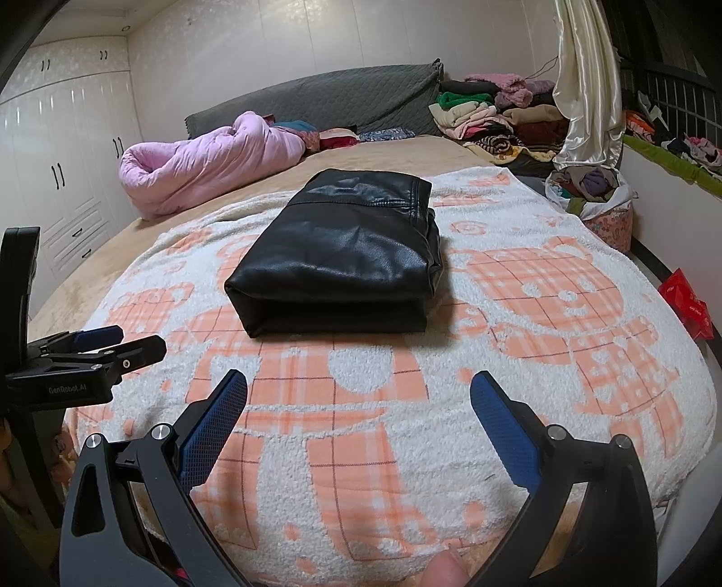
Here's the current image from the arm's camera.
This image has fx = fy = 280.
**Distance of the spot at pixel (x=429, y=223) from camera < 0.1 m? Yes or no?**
No

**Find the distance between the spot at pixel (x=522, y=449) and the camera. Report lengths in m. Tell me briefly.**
0.062 m, roughly.

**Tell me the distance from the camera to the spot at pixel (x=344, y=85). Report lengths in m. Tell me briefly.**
1.663 m from the camera.

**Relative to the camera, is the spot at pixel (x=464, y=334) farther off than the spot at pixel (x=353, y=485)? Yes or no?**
Yes

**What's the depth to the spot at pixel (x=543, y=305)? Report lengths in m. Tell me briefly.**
Maybe 0.260 m.

